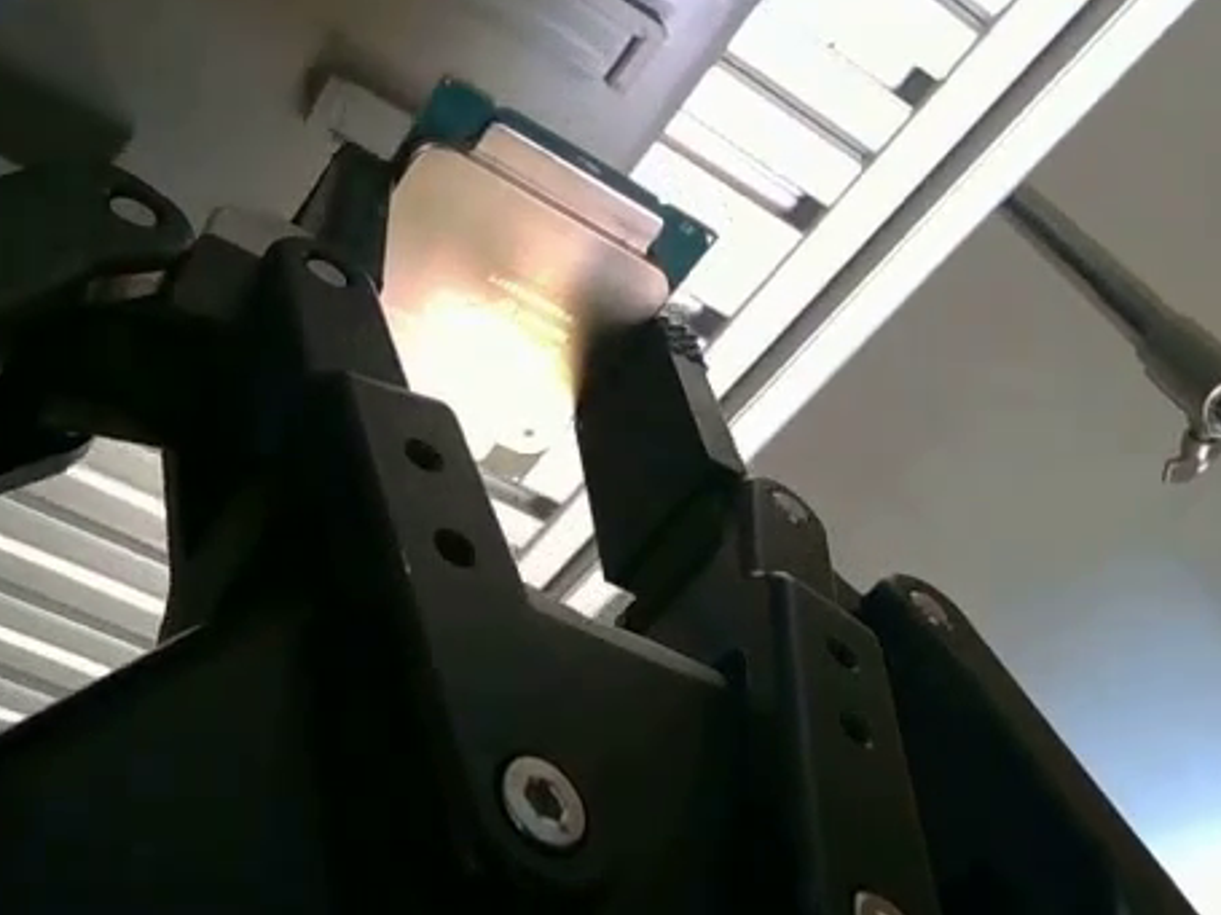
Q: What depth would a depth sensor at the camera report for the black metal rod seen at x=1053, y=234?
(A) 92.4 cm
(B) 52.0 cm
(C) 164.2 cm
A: B
